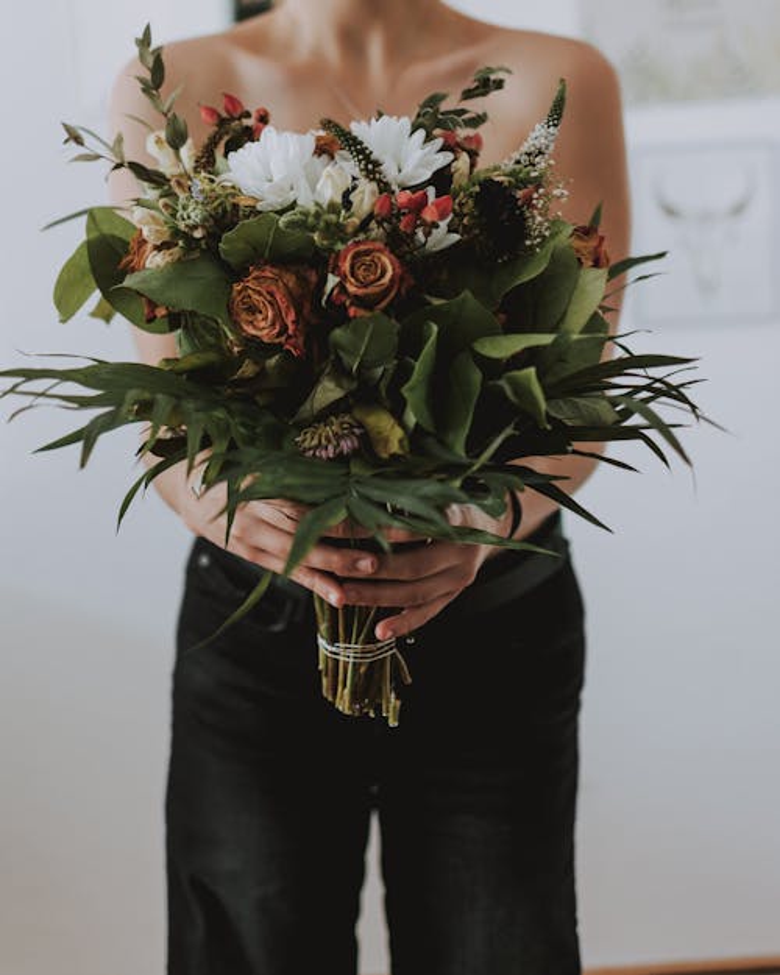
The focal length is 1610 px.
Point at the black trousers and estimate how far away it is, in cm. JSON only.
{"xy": [340, 769], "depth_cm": 144.7}
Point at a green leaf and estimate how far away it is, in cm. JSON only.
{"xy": [109, 259], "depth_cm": 124.0}
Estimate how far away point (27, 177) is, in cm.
190.9
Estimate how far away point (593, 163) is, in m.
1.495
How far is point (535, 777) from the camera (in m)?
1.441
